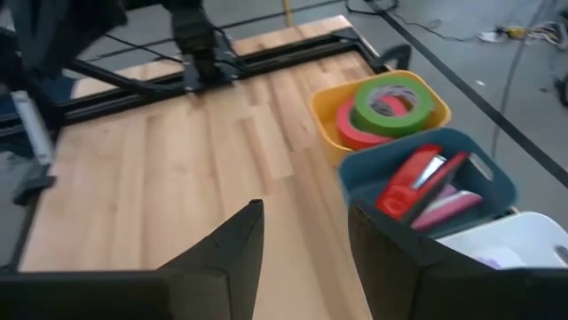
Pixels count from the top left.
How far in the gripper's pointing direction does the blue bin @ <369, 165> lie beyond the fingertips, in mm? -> 318 millimeters.
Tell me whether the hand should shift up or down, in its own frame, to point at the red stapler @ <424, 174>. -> Down.
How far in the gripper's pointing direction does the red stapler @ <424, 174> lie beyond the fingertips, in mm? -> 270 millimeters.
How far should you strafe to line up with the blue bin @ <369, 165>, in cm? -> 12.5 centimeters to the right.
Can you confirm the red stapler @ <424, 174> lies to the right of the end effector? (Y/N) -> Y.
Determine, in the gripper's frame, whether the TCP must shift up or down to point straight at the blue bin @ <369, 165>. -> Down.
